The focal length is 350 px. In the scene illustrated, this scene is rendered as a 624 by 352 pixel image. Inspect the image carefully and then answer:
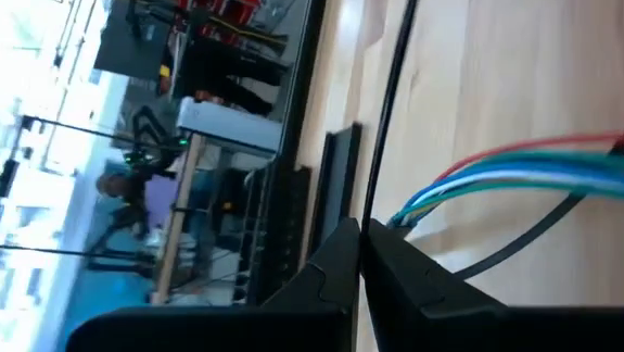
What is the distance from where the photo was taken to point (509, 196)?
0.534 ft

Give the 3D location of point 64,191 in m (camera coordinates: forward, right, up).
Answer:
(2.911, -1.994, -0.126)

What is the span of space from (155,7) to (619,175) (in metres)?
2.912

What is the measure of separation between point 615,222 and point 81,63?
383.4cm

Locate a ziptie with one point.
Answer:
[389, 97]

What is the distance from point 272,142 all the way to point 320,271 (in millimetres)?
1721

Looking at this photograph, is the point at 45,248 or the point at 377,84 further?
the point at 45,248

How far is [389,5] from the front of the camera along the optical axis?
11.93 inches

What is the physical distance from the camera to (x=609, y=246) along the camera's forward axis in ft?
0.402

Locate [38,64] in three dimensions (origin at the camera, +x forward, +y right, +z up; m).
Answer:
(3.092, -2.346, 0.957)

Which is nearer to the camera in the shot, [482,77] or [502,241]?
[502,241]

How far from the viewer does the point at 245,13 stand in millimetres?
3191

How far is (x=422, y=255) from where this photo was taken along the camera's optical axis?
0.077 meters

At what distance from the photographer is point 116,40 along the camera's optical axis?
2504 millimetres

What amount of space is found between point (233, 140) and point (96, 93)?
6.917 feet

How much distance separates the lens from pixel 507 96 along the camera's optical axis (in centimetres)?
17.6

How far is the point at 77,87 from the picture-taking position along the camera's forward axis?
3.095 m

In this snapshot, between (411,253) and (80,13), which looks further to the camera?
(80,13)
